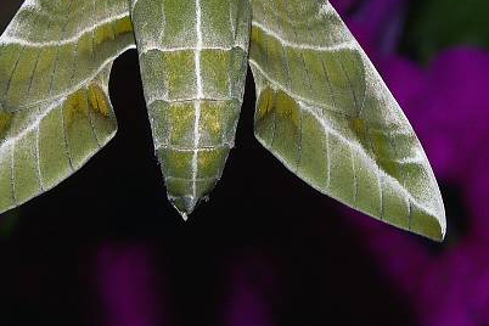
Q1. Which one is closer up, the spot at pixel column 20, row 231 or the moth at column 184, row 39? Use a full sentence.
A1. When the spot at pixel column 20, row 231 and the moth at column 184, row 39 are compared by distance to the camera, the closer is the moth at column 184, row 39.

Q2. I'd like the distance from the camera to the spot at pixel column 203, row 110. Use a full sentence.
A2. The depth of the spot at pixel column 203, row 110 is 19 centimeters.

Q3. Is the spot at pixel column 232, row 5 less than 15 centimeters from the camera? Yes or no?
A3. no

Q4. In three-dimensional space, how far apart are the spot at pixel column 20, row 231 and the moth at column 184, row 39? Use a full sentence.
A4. The actual distance between the spot at pixel column 20, row 231 and the moth at column 184, row 39 is close to 6 centimeters.

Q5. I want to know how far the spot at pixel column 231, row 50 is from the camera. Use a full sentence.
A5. The estimated depth of the spot at pixel column 231, row 50 from the camera is 19 centimeters.

